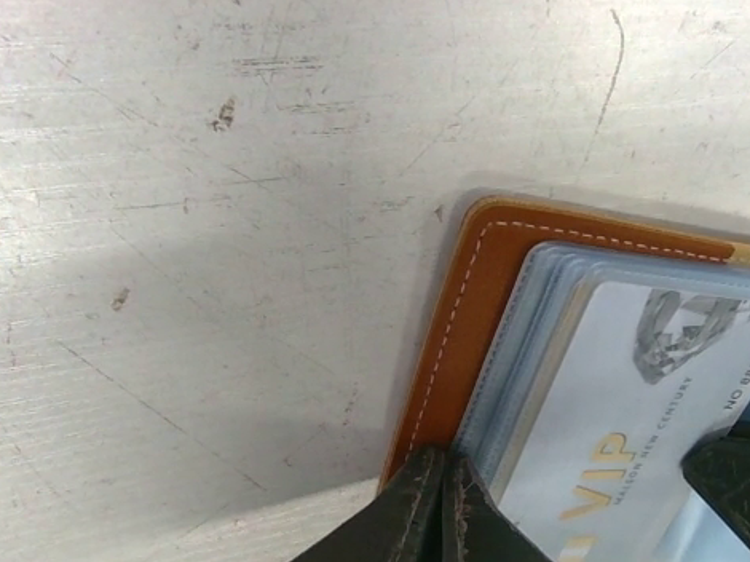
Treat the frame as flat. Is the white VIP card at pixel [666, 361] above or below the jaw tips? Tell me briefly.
The white VIP card at pixel [666, 361] appears above the jaw tips in the frame.
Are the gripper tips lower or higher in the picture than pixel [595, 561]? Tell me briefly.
The gripper tips are higher in the picture.
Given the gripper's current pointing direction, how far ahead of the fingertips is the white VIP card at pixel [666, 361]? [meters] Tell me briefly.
0.013 metres.
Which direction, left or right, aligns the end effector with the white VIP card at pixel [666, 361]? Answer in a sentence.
The answer is right.
